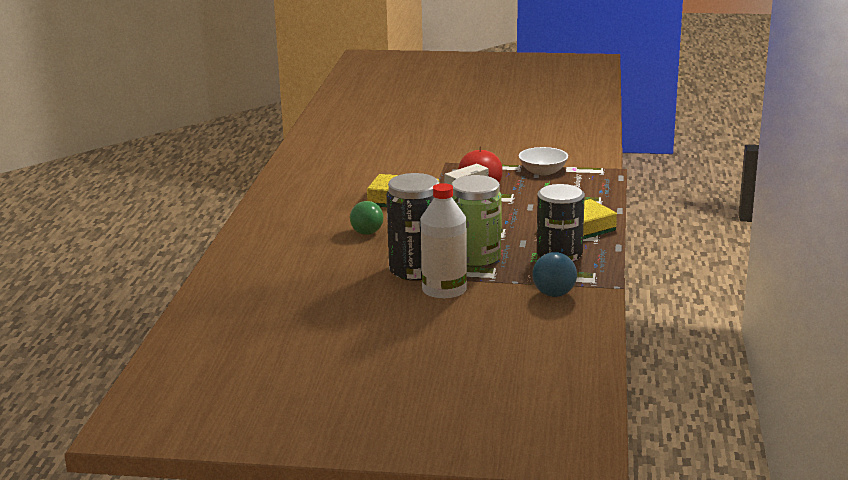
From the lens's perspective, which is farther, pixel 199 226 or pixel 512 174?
pixel 199 226

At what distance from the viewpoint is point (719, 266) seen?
12.233ft

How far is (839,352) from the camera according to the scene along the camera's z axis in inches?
80.76

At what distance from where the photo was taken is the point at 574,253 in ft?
6.582

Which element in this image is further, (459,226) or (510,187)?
(510,187)

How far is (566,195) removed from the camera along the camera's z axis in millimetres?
1982

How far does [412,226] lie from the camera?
1.923 meters

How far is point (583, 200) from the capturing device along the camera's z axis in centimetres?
198.6

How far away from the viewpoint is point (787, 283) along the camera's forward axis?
2.618m

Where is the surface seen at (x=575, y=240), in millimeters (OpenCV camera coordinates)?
(239, 1, 1998)

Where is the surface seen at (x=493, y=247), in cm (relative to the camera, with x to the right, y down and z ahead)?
(11.0, 1.2, 199.7)

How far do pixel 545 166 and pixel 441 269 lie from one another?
20.26 inches

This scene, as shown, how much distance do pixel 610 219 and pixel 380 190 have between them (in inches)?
16.07

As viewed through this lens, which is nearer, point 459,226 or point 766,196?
point 459,226

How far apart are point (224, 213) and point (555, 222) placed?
2358 millimetres

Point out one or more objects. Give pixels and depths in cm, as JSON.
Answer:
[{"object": "ball", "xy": [366, 217], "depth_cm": 209.8}, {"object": "bowl", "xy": [543, 160], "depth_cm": 240.7}]

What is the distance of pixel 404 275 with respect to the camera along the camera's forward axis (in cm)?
196.1

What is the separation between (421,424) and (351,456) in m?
0.109
